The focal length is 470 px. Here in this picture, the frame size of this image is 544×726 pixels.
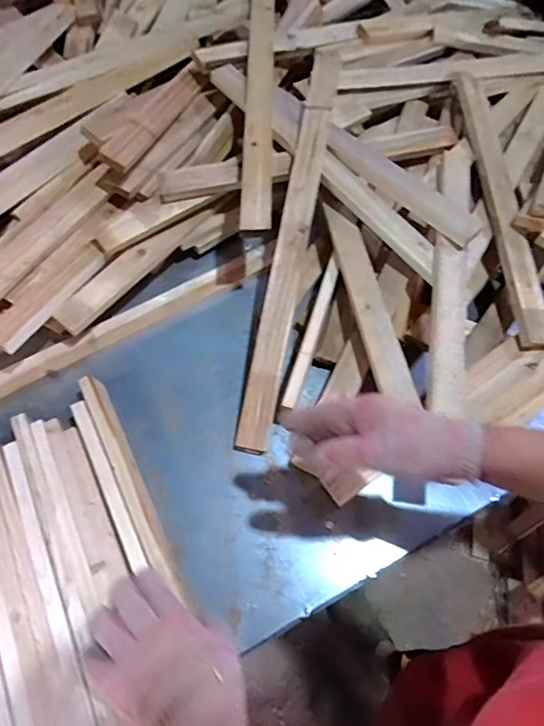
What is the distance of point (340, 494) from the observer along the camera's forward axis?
1.863 ft

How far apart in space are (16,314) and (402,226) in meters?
0.548

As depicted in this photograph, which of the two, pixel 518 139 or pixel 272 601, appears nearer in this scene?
pixel 272 601

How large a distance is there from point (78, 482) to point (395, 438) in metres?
0.373

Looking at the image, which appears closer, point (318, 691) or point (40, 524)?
point (40, 524)

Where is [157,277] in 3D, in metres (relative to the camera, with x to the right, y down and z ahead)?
(-0.186, -0.138, 0.759)

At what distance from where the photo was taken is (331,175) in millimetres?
712

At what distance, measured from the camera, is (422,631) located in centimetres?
123.7

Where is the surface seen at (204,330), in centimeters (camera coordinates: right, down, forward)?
(-10.1, -4.8, 70.1)

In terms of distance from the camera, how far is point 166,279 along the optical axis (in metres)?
0.761

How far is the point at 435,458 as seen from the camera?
0.383 m

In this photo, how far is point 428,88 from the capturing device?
90.4 centimetres

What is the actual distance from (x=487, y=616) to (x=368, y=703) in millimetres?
396

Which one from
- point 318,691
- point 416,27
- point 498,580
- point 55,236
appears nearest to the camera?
point 55,236

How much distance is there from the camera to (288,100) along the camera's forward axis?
772mm

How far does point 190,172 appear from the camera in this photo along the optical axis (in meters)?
0.690

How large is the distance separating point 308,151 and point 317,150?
0.054 ft

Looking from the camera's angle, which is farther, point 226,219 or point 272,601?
point 226,219

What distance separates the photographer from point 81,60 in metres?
0.749

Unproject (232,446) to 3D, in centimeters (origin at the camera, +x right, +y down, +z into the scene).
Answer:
(-5.2, 10.9, 61.2)

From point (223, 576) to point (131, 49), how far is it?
839 millimetres

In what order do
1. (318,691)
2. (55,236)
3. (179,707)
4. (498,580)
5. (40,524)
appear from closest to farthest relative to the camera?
(179,707) < (40,524) < (55,236) < (318,691) < (498,580)

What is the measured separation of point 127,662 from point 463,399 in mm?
461
